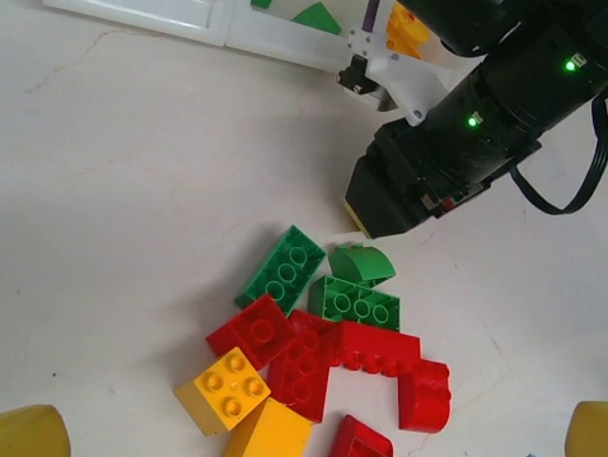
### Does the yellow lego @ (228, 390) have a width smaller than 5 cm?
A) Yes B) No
A)

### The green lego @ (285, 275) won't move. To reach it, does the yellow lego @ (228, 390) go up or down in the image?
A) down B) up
B)

